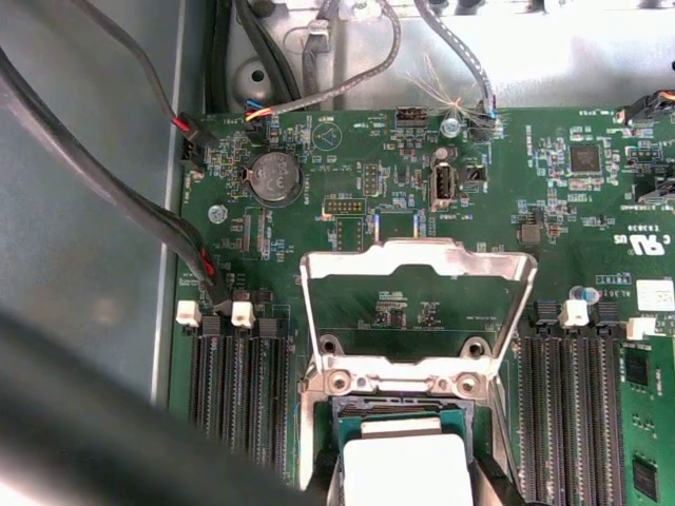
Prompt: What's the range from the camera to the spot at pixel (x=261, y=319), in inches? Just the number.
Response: 5.8

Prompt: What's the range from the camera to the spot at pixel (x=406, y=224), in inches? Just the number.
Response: 6.5

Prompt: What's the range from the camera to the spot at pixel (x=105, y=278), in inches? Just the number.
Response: 5.1

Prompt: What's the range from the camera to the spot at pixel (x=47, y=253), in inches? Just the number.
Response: 4.2

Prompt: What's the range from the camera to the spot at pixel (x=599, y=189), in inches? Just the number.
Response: 6.3

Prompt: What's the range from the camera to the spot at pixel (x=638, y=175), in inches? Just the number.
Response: 6.3

